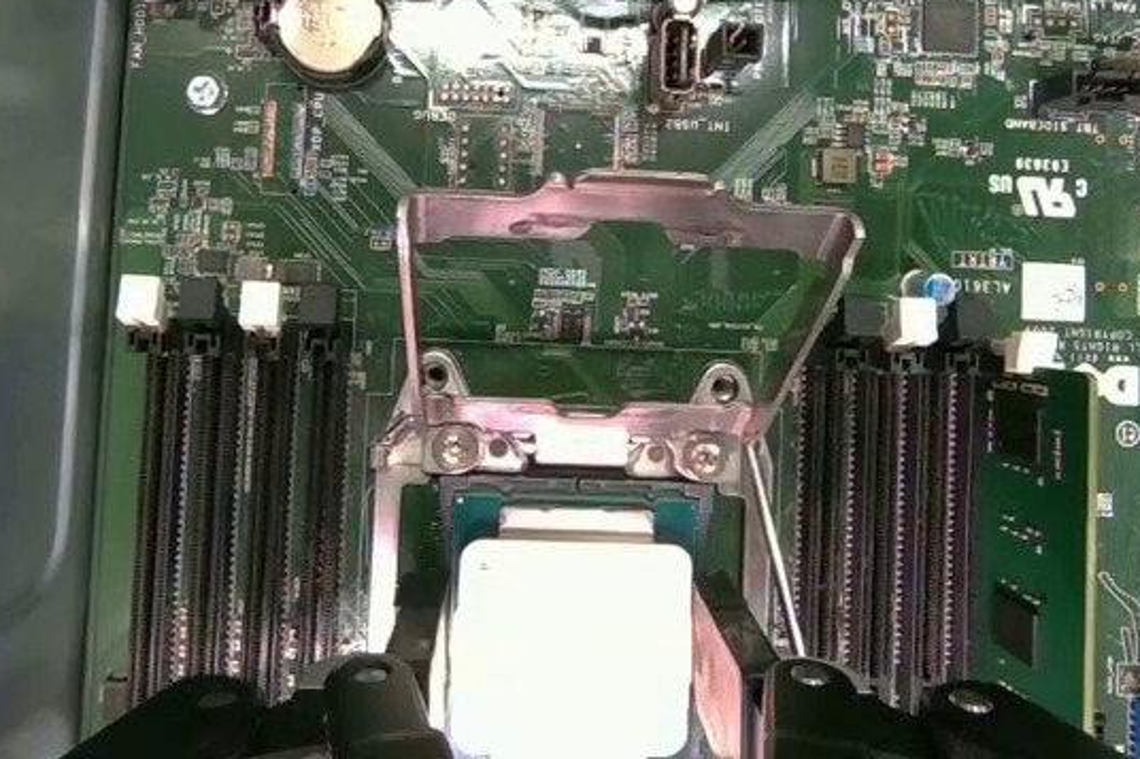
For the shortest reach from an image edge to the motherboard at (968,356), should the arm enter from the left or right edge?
Right.

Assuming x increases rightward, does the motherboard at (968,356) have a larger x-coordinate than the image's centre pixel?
Yes.

